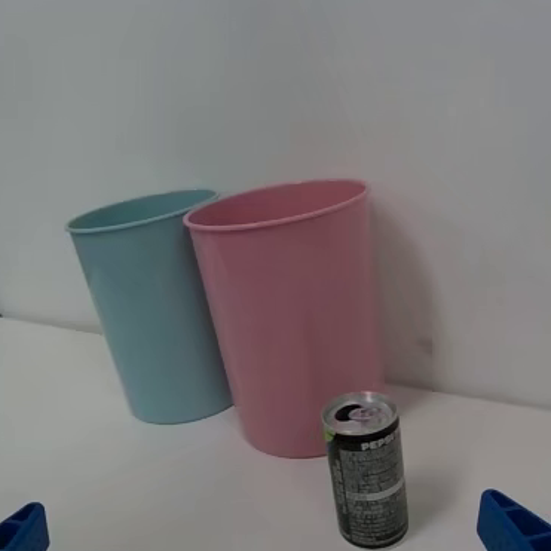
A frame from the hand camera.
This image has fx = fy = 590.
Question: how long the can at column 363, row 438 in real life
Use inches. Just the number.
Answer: 4

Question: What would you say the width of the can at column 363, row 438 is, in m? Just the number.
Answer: 0.05

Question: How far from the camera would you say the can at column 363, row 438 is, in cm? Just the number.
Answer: 38

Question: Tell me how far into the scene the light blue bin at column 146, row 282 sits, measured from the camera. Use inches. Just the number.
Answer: 22

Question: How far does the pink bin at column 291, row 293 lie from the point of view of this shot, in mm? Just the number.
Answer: 467

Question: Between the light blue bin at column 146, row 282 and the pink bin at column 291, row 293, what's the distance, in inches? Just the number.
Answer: 6

